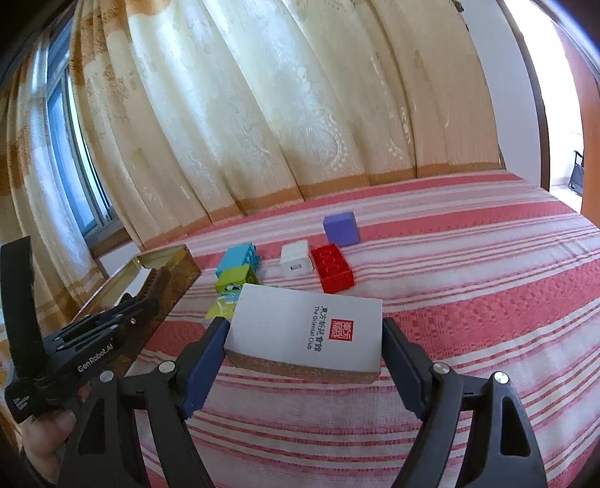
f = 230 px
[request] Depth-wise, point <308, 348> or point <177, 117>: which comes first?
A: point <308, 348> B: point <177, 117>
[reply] A
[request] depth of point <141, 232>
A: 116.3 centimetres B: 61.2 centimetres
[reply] B
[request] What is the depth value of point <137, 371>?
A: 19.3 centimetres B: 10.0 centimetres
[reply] A
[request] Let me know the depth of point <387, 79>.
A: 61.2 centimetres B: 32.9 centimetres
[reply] B
